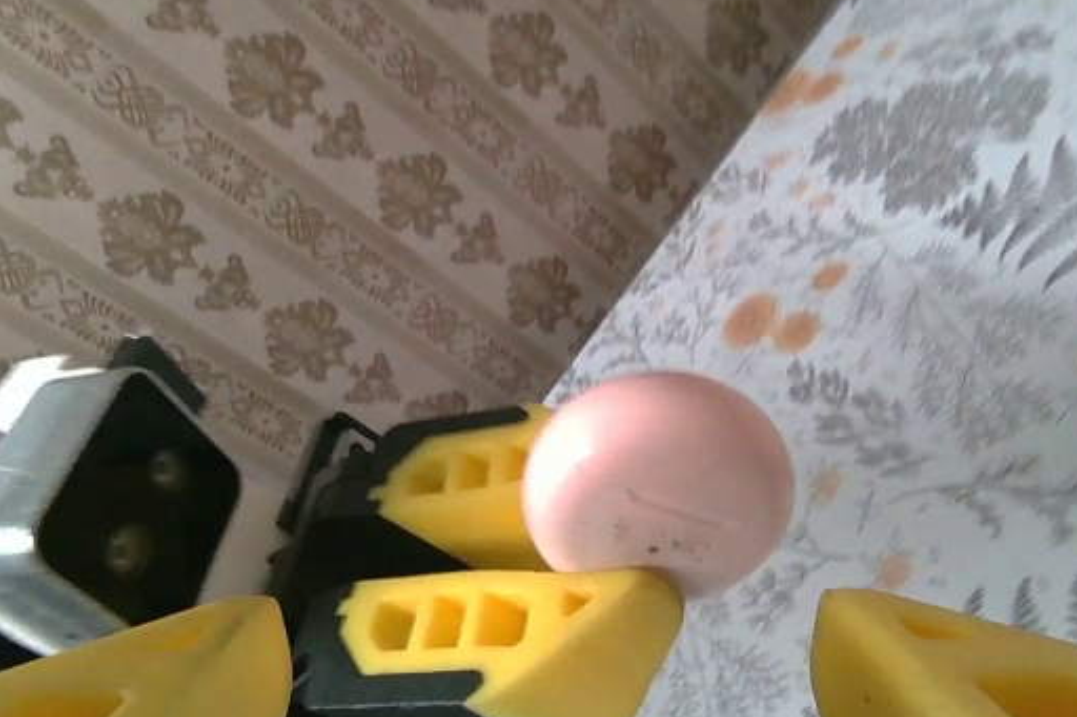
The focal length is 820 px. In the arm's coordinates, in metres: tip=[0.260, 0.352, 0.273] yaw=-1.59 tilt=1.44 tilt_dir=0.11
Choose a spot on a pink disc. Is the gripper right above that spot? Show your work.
Pink disc: at (657, 472)
Spot straight below the gripper: below the picture
Gap right in the picture: about 0.001 m
Gap up in the picture: about 0.041 m
Picture right, in the arm's axes = (cos(yaw), sin(yaw)) = (cos(-1.59), sin(-1.59)) = (-0.019, -1.000)
Picture up, in the arm's axes = (-sin(yaw), cos(yaw)) = (1.000, -0.019)
Move = gap right * picture right + gap up * picture up = 0.001 * (-0.019, -1.000) + 0.041 * (1.000, -0.019) = (0.041, -0.002) m
Goal = tip + move = (0.260, 0.352) + (0.041, -0.002) = (0.301, 0.350) m
Distance to move = sqrt(0.041^2 + (-0.002)^2) = 0.041 m
Lined up (within 0.02 m)? 0.041 >= 0.02, so no
